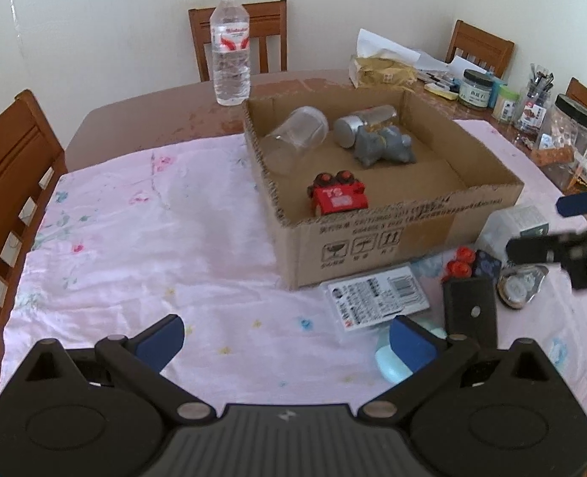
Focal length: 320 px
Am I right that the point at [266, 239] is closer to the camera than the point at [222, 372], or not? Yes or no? No.
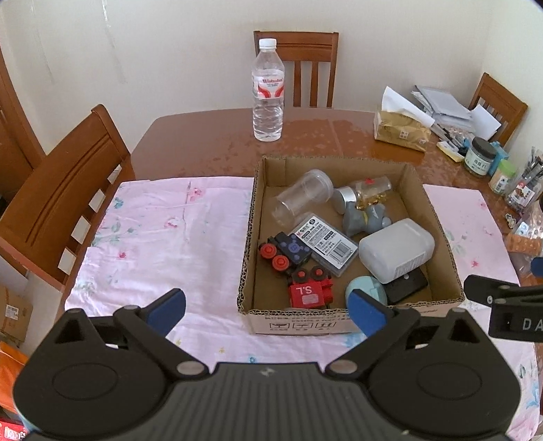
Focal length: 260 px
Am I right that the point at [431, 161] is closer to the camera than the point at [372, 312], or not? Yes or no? No.
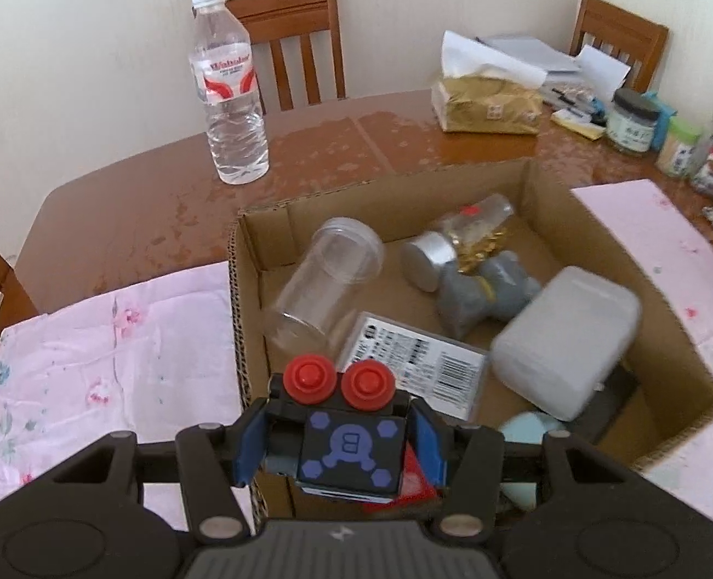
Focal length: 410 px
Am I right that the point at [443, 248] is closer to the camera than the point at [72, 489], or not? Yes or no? No.
